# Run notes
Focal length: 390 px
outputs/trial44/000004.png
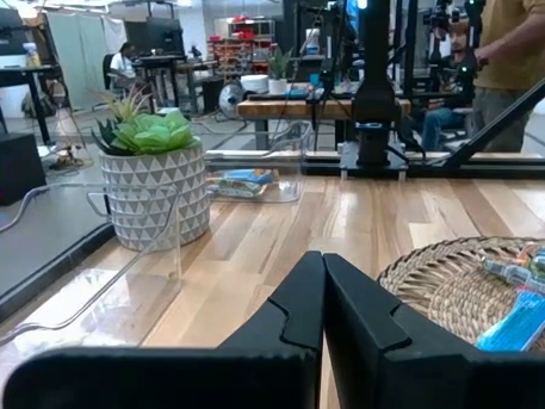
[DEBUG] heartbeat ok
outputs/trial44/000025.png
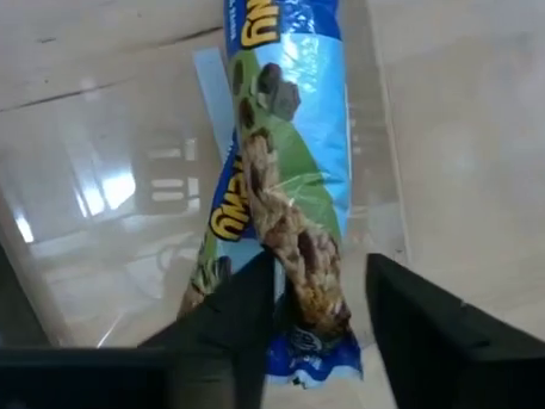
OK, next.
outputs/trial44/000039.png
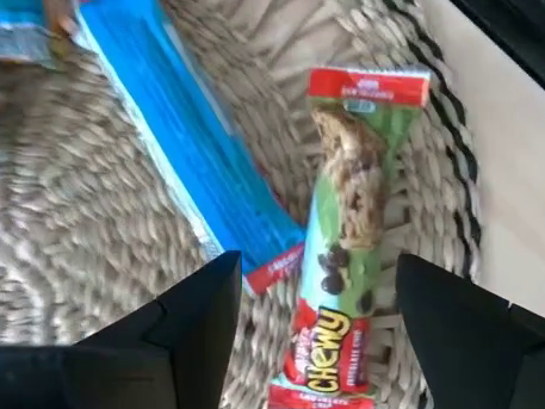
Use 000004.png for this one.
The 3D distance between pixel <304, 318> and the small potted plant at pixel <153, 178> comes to 43.7cm.
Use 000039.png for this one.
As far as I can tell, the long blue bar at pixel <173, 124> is 13.7cm from the camera.
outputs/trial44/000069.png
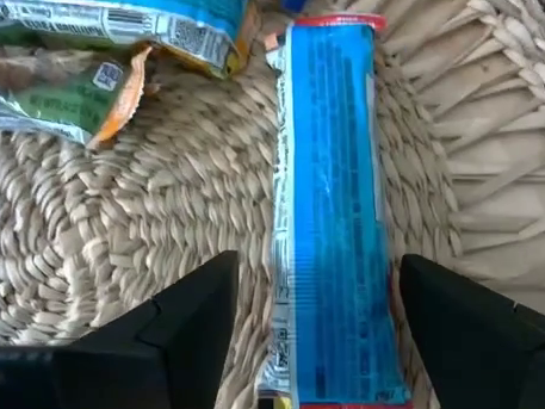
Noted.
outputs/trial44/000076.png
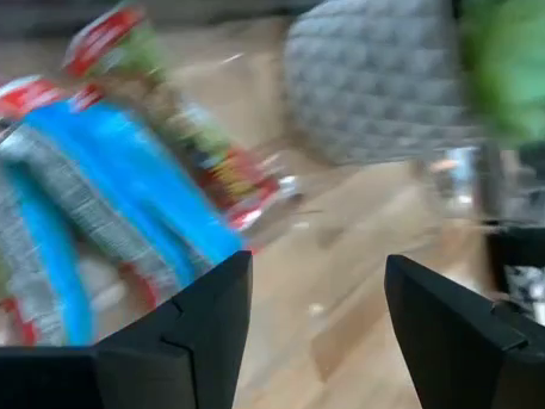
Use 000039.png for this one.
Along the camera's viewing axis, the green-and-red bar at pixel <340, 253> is 13.0cm out.
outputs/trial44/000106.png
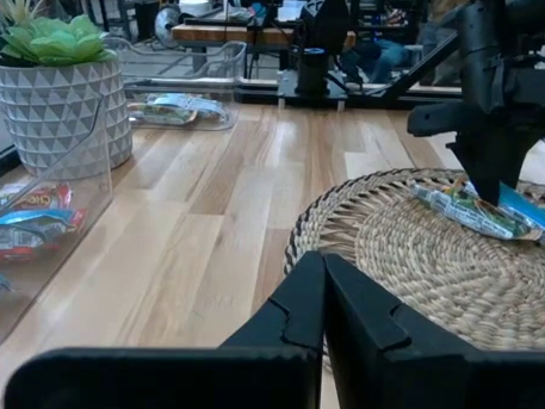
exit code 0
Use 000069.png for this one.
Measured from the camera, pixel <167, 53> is 13.6cm away.
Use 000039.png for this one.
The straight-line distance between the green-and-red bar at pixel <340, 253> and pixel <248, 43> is 9.2cm.
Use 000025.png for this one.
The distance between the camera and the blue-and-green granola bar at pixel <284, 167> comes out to 8.9cm.
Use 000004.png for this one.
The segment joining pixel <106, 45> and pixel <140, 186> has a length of 511.0cm.
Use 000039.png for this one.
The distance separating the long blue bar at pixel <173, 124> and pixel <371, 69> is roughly 8.0cm.
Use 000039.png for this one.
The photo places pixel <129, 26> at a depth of 13.6cm.
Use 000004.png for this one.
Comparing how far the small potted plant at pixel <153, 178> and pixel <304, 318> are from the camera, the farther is the small potted plant at pixel <153, 178>.
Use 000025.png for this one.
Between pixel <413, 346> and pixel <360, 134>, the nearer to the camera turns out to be pixel <413, 346>.
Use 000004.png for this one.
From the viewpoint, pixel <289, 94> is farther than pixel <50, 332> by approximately 164.3cm.
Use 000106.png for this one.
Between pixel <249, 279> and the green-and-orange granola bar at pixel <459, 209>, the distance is 21.7cm.
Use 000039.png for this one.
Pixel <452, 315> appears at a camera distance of 7.5cm.
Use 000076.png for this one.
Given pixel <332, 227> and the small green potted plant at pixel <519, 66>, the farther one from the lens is pixel <332, 227>.
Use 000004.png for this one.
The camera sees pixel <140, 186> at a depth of 47.7cm.
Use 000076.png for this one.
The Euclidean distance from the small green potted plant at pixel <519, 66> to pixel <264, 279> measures 19.5cm.
